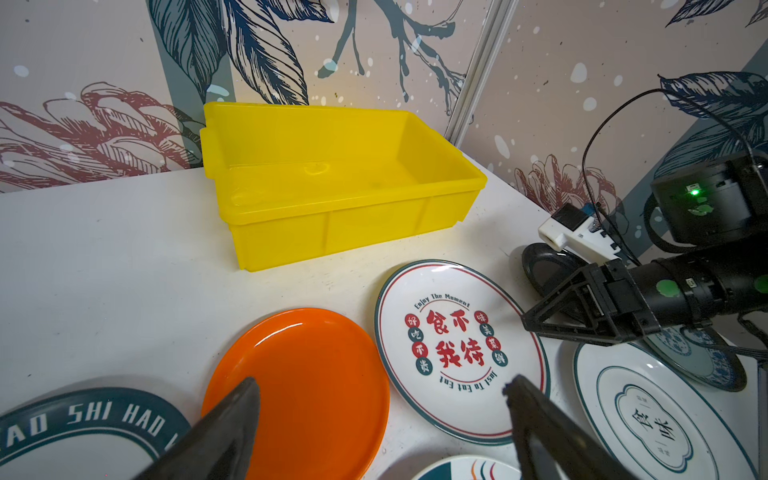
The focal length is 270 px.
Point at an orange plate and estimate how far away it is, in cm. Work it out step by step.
Pixel: (299, 383)
Endpoints: (205, 394), (389, 394)
Apparent span = 389 - 205 = 184 px
Physical span ≈ 15.5 cm
Distance from the camera = focal length × physical span / apparent span = 270 × 15.5 / 184 = 22.7 cm
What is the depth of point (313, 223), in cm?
30.9
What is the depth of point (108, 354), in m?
0.233
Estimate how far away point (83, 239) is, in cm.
30.2
